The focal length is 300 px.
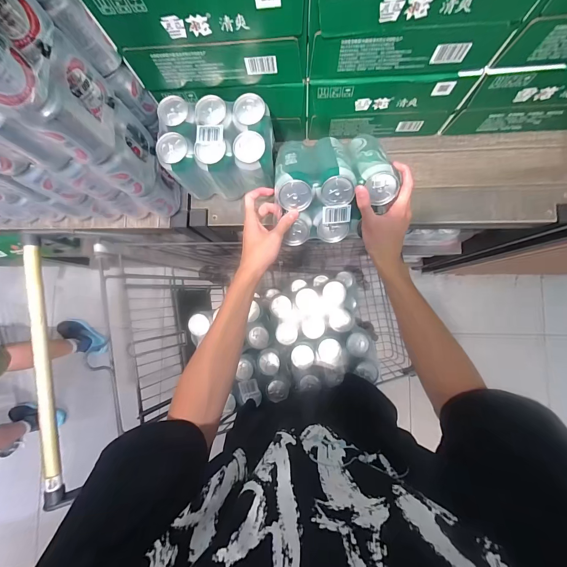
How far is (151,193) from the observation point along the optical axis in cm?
55.3

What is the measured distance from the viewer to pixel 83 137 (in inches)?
14.90

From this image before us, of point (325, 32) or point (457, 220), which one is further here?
point (457, 220)

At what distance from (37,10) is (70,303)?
1.503 m

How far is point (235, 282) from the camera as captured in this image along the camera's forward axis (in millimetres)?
448

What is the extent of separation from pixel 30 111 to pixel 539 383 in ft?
5.811

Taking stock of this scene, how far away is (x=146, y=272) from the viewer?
1313mm

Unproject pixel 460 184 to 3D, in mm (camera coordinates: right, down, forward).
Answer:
(367, -207, 626)

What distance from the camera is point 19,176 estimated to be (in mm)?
459

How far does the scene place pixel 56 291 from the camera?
1435mm

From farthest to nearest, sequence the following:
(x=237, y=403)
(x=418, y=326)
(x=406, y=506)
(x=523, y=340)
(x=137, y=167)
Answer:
1. (x=523, y=340)
2. (x=237, y=403)
3. (x=137, y=167)
4. (x=418, y=326)
5. (x=406, y=506)

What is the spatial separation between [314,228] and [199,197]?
0.288 metres

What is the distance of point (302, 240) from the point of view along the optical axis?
517mm

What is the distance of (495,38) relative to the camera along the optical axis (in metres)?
0.411

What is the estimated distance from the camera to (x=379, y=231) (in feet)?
1.536

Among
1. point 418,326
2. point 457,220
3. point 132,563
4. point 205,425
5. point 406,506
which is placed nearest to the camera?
point 132,563

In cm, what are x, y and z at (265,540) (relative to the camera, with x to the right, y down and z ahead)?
(-1.4, 20.6, 24.4)

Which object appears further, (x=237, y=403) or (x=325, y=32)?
(x=237, y=403)

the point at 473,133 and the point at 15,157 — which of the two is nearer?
the point at 15,157

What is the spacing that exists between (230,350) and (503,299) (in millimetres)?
1391

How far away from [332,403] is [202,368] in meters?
0.280

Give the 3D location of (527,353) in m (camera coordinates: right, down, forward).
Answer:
(1.054, 0.301, 1.320)

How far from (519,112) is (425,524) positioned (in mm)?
679
